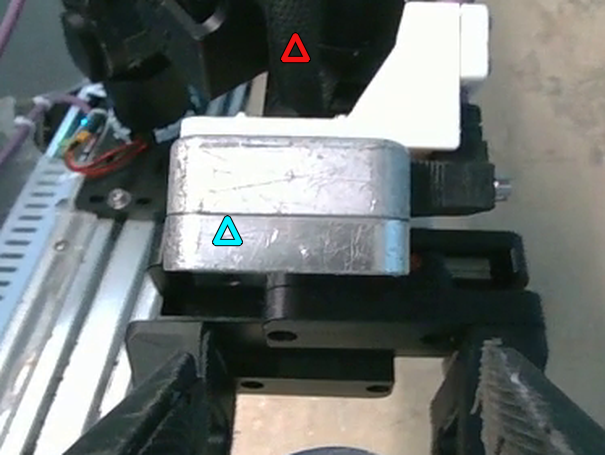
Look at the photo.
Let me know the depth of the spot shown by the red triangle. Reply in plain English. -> Approximately 7.0 inches.
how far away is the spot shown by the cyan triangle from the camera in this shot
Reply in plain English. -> Its depth is about 4.1 inches.
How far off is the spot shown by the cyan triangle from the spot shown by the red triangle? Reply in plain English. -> They're about 3.5 inches apart.
